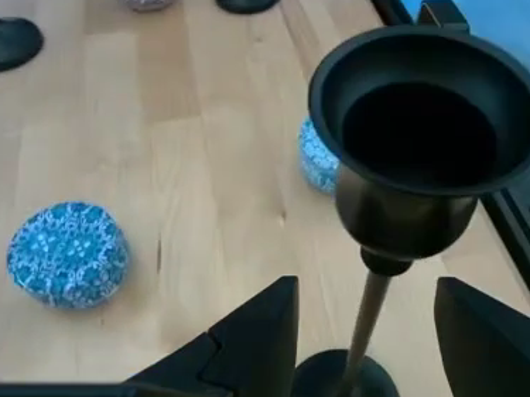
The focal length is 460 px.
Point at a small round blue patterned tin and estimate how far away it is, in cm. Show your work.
Pixel: (67, 260)
Endpoints: (31, 217), (110, 296)
Apparent size = sqrt((110 - 31)**2 + (296 - 217)**2) = 112 px
Real size ~ 6.9 cm
Distance from the camera = focal length * real size / apparent size = 460 * 6.9 / 112 = 28.3 cm
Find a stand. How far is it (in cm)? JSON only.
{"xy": [3, 43], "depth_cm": 40.6}
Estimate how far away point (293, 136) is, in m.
0.376
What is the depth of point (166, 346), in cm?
28.0
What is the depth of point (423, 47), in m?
0.071
